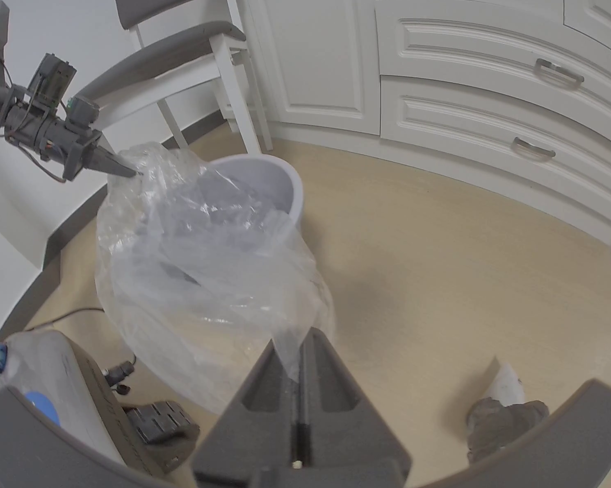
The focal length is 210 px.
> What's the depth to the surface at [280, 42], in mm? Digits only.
469
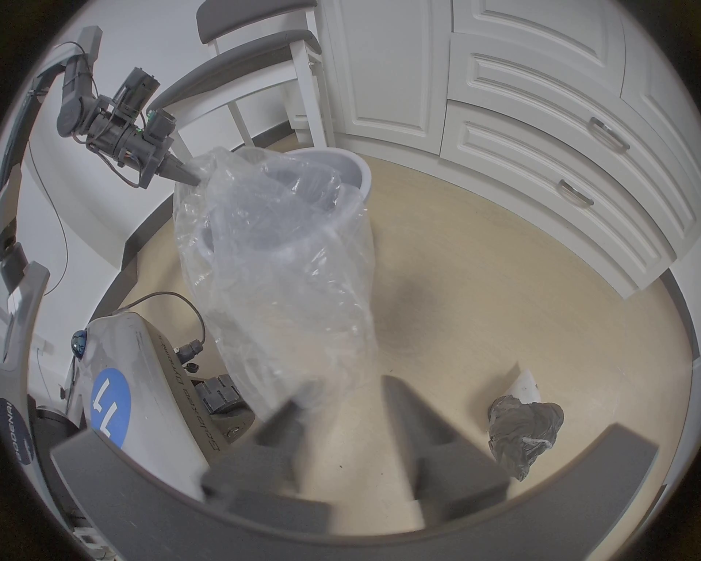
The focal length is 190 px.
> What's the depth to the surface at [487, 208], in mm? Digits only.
475
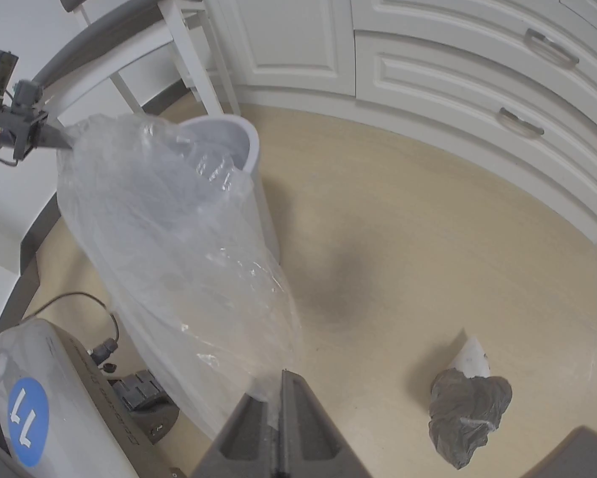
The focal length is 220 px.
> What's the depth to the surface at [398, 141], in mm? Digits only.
555
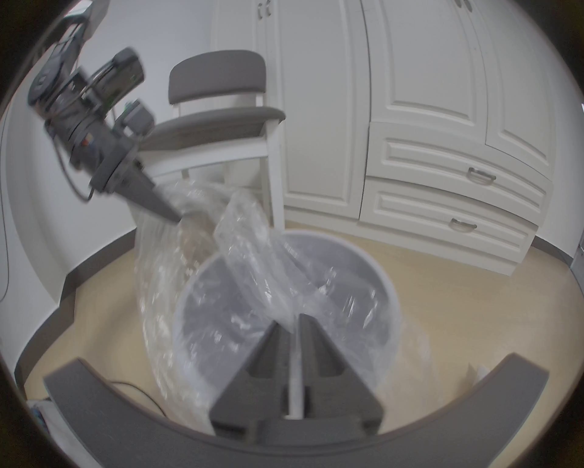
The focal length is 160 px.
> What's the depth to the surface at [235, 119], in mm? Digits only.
228
